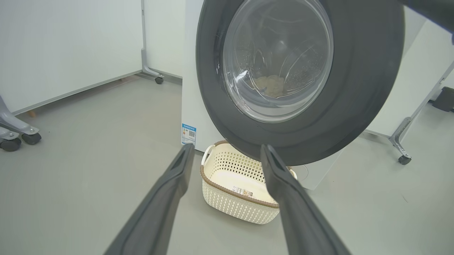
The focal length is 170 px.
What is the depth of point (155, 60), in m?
1.44
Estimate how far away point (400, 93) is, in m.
0.98
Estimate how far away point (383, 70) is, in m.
0.24
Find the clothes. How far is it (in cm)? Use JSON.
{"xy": [270, 85], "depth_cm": 56.0}
